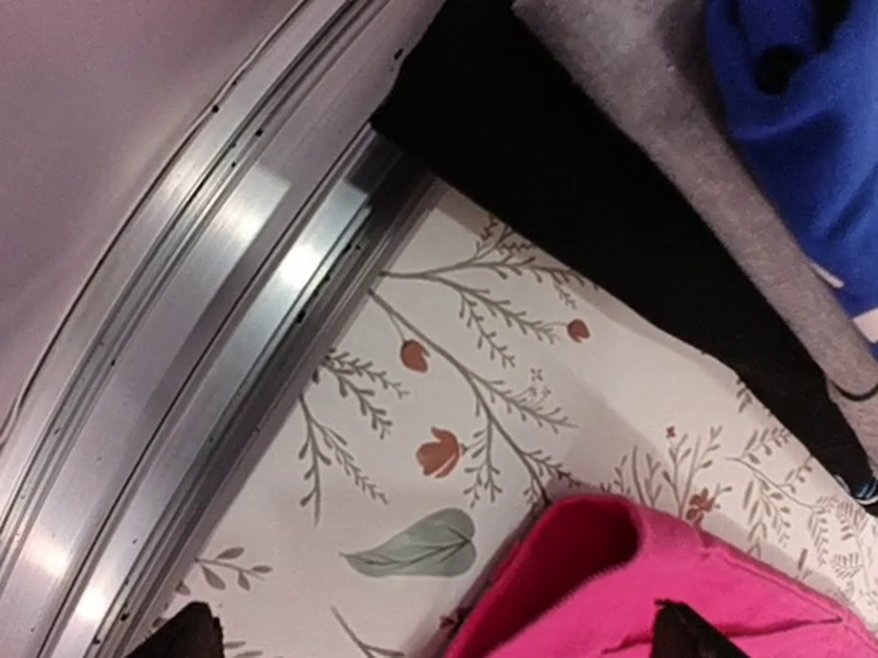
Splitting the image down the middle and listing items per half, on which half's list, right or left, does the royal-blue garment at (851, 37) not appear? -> left
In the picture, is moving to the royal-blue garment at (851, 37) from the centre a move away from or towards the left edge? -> away from
